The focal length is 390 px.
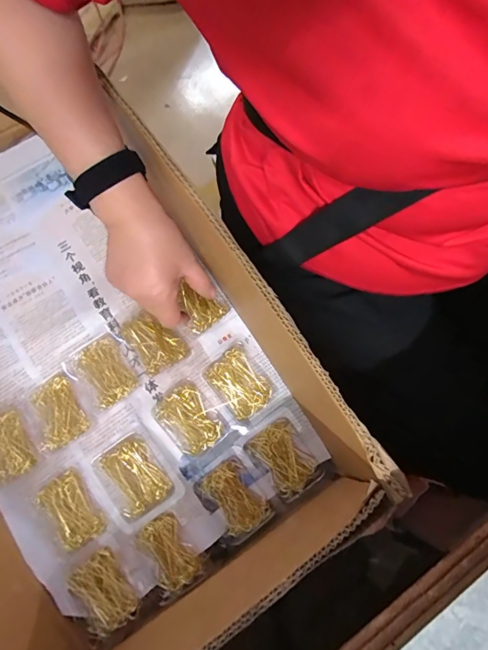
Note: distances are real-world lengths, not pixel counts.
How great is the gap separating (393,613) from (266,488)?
23.6cm

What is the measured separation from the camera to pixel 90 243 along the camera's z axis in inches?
19.35

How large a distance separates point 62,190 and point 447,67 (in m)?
0.469

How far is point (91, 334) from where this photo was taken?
45.5cm

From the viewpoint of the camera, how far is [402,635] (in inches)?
7.77

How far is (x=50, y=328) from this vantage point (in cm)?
46.0

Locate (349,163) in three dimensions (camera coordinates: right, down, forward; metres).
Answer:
(0.060, -0.092, 0.224)

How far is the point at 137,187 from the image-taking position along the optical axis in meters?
0.341

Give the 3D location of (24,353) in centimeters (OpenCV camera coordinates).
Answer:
(-25.3, 3.3, 45.2)

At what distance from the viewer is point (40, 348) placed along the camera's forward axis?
45.2 centimetres

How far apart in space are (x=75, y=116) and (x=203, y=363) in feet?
0.876

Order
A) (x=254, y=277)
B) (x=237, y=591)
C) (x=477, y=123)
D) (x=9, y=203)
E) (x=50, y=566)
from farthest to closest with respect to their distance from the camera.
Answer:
(x=9, y=203), (x=50, y=566), (x=237, y=591), (x=254, y=277), (x=477, y=123)

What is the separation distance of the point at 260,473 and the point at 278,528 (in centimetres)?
6.0

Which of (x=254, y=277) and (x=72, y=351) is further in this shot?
(x=72, y=351)

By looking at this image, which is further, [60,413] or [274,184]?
[60,413]

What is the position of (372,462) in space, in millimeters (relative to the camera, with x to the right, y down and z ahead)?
(93, 99, 283)

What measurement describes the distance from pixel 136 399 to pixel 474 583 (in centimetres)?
33.9

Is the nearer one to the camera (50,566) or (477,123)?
(477,123)

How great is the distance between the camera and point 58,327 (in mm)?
459

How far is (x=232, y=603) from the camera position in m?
0.331

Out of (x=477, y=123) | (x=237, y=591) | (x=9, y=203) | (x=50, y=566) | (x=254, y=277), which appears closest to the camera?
(x=477, y=123)

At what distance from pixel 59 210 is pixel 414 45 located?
451 millimetres

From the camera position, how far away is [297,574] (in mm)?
260
